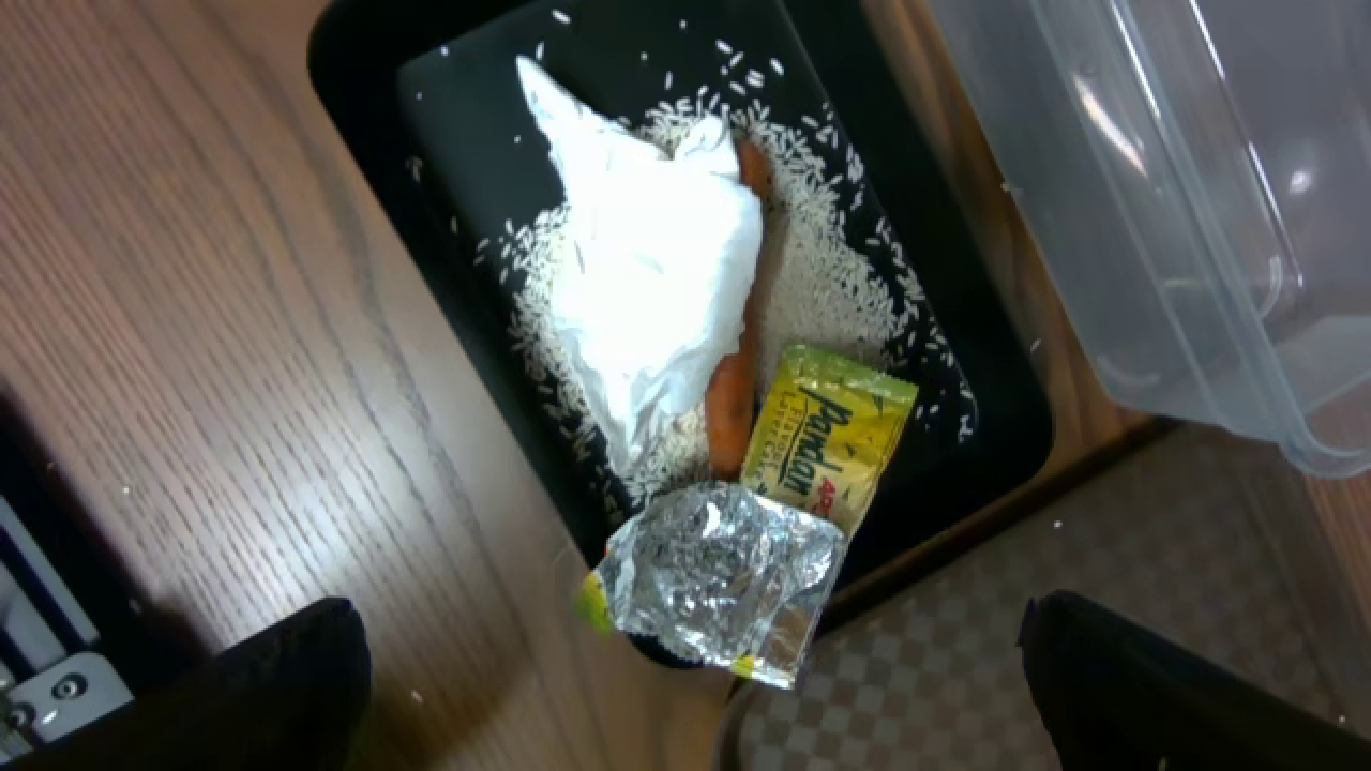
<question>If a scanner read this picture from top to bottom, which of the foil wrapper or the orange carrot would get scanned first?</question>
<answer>The orange carrot</answer>
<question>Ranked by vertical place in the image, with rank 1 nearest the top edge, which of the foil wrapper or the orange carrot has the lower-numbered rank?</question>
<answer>The orange carrot</answer>
